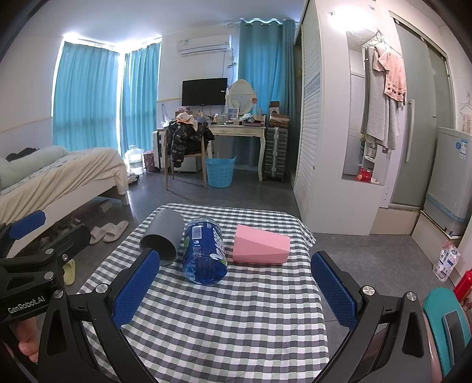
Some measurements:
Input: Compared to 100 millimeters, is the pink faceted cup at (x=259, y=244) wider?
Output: No.
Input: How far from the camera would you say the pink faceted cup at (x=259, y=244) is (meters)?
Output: Measured from the camera, the pink faceted cup at (x=259, y=244) is 0.297 meters away.
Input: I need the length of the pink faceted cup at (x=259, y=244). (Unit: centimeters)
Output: In the real world, the longest dimension of the pink faceted cup at (x=259, y=244) is about 9.7 centimeters.
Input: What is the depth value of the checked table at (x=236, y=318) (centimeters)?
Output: The checked table at (x=236, y=318) lies at roughly 21.2 centimeters from the camera.
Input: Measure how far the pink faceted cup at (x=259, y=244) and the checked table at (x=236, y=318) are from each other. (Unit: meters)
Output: The segment joining the pink faceted cup at (x=259, y=244) and the checked table at (x=236, y=318) has a length of 0.129 meters.
